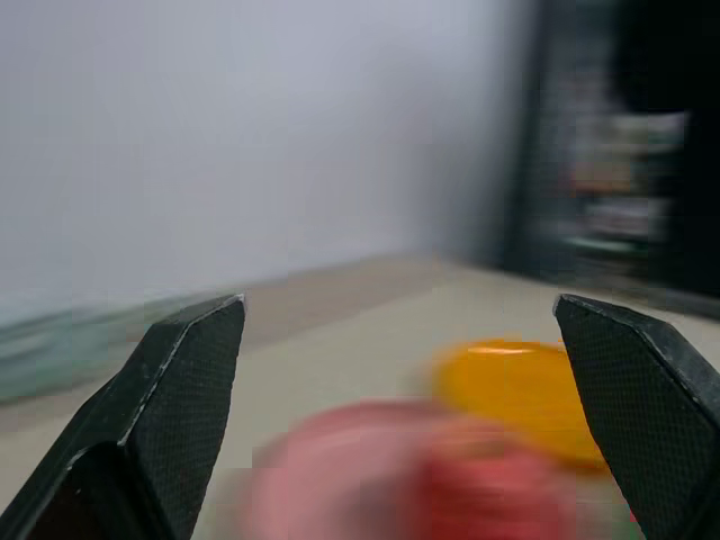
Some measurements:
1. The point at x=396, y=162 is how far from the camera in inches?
34.6
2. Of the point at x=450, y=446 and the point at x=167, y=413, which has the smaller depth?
point at x=167, y=413
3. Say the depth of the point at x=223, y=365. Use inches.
3.4
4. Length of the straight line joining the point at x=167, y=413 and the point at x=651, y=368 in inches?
2.9
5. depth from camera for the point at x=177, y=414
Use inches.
2.6
